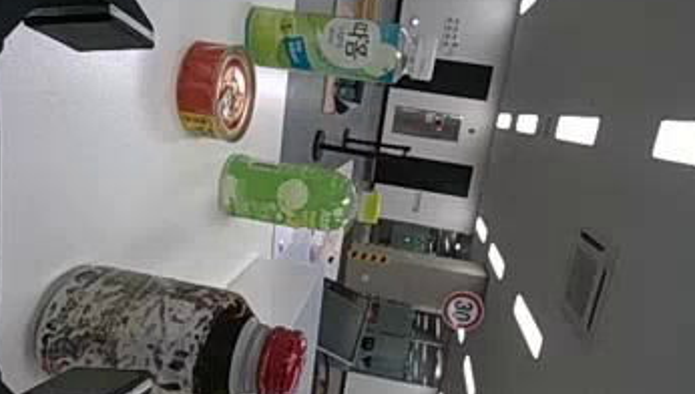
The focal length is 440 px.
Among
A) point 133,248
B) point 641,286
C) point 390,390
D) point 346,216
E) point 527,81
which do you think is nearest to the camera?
point 133,248

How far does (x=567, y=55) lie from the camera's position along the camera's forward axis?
5.40m

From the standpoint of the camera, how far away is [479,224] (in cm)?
916.0

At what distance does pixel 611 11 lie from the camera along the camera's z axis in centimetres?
428.9

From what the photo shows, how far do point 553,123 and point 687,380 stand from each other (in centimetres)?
377.7

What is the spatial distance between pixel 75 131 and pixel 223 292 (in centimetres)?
11.1

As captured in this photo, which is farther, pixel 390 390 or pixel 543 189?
pixel 390 390

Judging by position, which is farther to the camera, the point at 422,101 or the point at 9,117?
the point at 422,101

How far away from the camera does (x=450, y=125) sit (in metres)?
9.19

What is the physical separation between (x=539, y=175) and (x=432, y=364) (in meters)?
6.42

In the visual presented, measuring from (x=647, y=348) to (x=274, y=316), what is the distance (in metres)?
3.21

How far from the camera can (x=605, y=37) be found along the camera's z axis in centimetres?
434.9

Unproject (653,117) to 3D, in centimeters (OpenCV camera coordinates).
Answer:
(230.5, -59.9, 317.6)

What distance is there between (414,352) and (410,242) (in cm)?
284.8

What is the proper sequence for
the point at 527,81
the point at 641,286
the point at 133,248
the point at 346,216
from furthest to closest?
the point at 527,81, the point at 641,286, the point at 346,216, the point at 133,248

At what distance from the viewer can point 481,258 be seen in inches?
328.69

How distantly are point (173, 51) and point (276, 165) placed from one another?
14.6 cm

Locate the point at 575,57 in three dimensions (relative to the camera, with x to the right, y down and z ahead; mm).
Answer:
(2727, -1673, 5115)

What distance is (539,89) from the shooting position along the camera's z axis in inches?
251.78

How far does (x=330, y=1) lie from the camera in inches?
150.76

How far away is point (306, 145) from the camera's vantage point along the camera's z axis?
4072 mm

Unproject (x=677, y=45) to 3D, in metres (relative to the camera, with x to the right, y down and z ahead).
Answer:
(2.385, -1.098, 3.051)

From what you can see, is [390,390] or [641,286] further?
[390,390]
